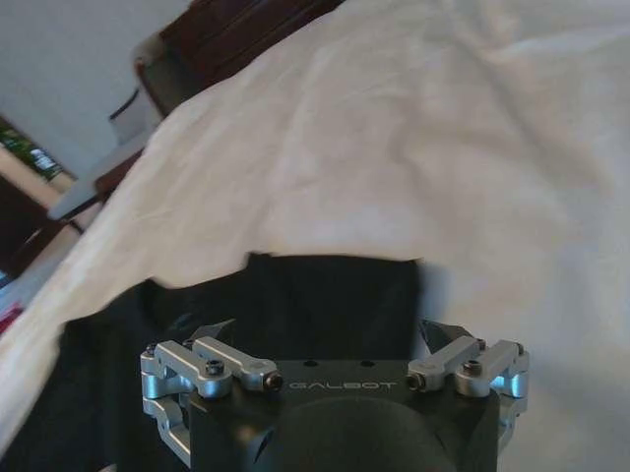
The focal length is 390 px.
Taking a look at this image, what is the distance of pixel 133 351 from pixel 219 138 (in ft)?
1.602

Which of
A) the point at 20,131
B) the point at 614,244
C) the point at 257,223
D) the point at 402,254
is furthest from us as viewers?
the point at 20,131

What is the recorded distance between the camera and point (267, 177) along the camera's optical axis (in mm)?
505

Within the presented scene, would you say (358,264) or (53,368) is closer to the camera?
(358,264)

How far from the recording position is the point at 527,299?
0.220 m

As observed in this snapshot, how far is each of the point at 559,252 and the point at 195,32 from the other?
287.3 cm

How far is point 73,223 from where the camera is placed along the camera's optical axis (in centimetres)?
359.5

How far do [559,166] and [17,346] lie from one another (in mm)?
759

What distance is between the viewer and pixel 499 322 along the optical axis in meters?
0.222

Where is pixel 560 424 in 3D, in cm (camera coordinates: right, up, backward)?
(11.4, -8.4, -17.4)

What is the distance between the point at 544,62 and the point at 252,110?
540mm

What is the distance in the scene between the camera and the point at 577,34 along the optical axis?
349 millimetres

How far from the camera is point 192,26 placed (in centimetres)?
253.3

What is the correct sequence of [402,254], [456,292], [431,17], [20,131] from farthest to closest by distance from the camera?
[20,131] → [431,17] → [402,254] → [456,292]

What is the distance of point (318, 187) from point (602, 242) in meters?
0.260

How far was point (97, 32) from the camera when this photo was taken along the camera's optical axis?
3067mm

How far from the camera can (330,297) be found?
30.5 centimetres

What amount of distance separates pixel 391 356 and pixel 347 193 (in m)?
0.182

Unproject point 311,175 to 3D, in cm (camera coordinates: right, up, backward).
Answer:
(0.1, 7.3, -43.7)

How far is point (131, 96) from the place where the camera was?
11.120 ft

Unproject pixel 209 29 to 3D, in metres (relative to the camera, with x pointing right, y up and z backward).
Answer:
(-0.673, 1.402, -2.532)

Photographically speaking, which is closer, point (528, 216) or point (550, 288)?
point (550, 288)

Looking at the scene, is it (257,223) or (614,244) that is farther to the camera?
(257,223)
